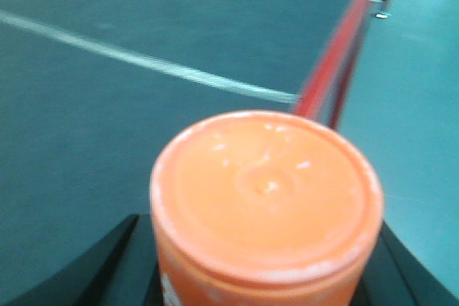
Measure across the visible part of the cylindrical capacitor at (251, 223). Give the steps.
Real span ≈ 4.8 cm
Edge pixels: (152, 223), (381, 223)
Span in the image = 381 - 152 = 229 px
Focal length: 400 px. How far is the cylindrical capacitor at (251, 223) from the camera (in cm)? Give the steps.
Distance from the camera = focal length * real span / span in the image = 400 * 4.8 / 229 = 8.4 cm
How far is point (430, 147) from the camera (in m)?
1.676
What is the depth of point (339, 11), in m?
0.919
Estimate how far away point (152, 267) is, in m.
0.095
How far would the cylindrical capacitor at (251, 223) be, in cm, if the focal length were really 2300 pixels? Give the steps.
Distance from the camera = focal length * real span / span in the image = 2300 * 4.8 / 229 = 48.2 cm
